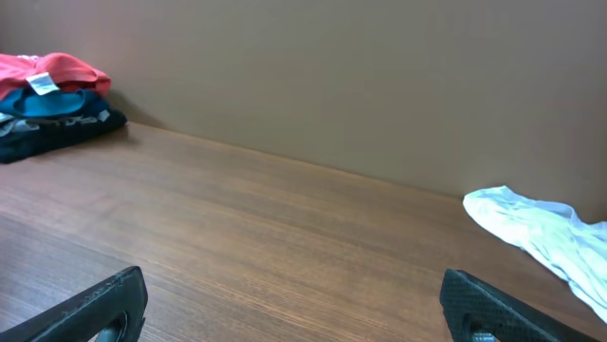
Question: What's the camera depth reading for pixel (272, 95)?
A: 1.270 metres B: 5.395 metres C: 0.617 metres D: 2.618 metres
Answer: C

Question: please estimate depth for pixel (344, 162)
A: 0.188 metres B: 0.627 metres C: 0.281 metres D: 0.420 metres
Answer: B

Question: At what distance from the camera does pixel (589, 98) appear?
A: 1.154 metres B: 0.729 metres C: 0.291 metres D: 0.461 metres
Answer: D

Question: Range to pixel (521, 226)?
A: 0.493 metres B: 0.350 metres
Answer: A

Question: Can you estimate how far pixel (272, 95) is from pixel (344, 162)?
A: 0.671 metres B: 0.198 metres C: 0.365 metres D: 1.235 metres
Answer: B

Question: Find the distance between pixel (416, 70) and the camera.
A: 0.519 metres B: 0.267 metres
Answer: A

